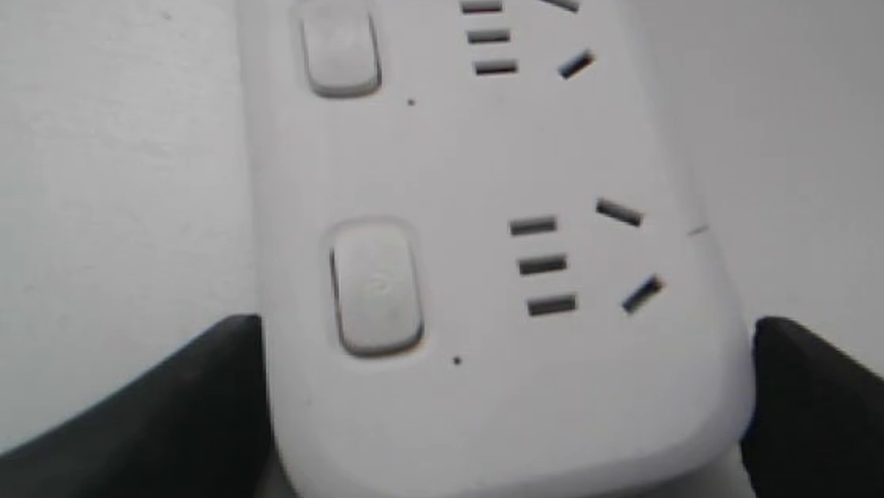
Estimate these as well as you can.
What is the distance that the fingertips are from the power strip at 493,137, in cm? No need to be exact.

Something like 4 centimeters.

